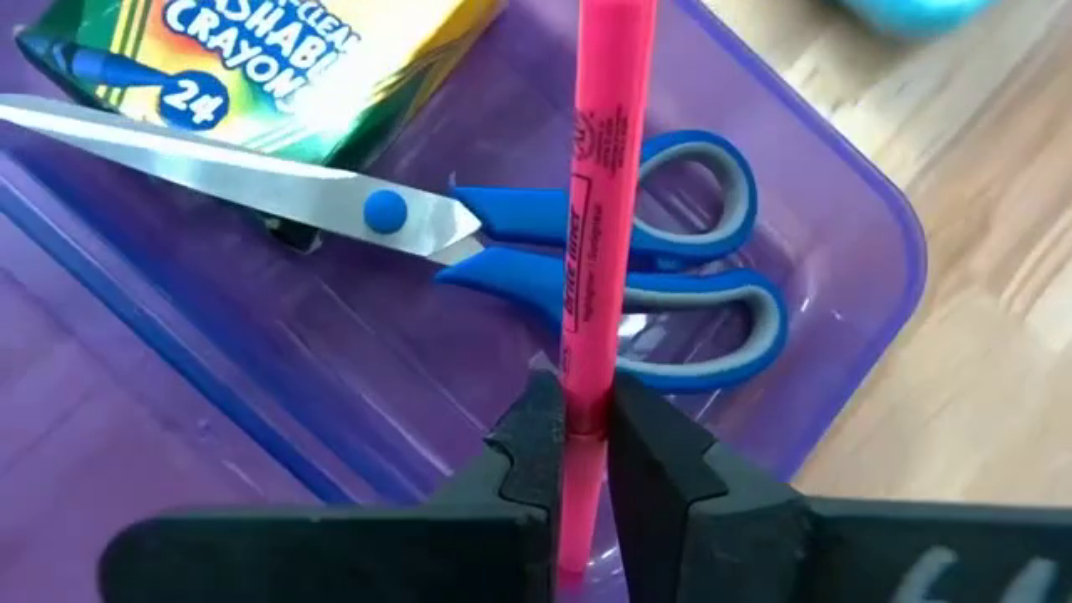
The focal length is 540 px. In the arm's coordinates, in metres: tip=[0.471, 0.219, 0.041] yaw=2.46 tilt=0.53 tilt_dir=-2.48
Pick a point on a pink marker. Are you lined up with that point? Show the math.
Pink marker: at (602, 186)
Where the gripper would land: (553, 399)
Gap right in the picture ~ -0.006 m (measured in the arm's xy plane; from this camera angle, the point appears right of the landing spot)
Gap up in the picture ~ 0.030 m
Picture right, in the arm's axes = (cos(yaw), sin(yaw)) = (cos(2.46), sin(2.46)) = (-0.777, 0.630)
Picture up, in the arm's axes = (-sin(yaw), cos(yaw)) = (-0.630, -0.777)
Move = gap right * picture right + gap up * picture up = -0.006 * (-0.777, 0.630) + 0.030 * (-0.630, -0.777) = (-0.014, -0.027) m
Target = tip + move = (0.471, 0.219) + (-0.014, -0.027) = (0.457, 0.192) m
Length of the move = sqrt((-0.014)**2 + (-0.027)**2) = 0.030 m
Lined up (within 0.02 m)? 0.030 >= 0.02, so no
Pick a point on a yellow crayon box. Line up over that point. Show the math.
Yellow crayon box: at (253, 69)
Where the gripper would land: (553, 399)
Gap right in the picture ~ -0.079 m
Gap up in the picture ~ 0.081 m
Picture right, in the arm's axes = (cos(yaw), sin(yaw)) = (cos(2.46), sin(2.46)) = (-0.777, 0.630)
Picture up, in the arm's axes = (-sin(yaw), cos(yaw)) = (-0.630, -0.777)
Move = gap right * picture right + gap up * picture up = -0.079 * (-0.777, 0.630) + 0.081 * (-0.630, -0.777) = (0.010, -0.113) m
Target = tip + move = (0.471, 0.219) + (0.010, -0.113) = (0.481, 0.106) m
Length of the move = sqrt(0.010**2 + (-0.113)**2) = 0.113 m
Lined up before moving (within 0.02 m)? 0.113 >= 0.02, so no
